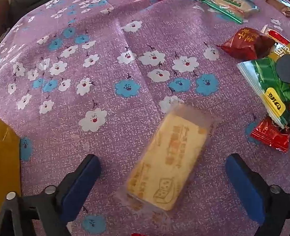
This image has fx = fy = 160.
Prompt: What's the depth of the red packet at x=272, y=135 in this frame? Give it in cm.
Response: 10.0

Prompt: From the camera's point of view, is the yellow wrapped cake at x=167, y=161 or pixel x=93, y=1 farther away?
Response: pixel x=93, y=1

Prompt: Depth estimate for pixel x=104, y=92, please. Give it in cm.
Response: 14.8

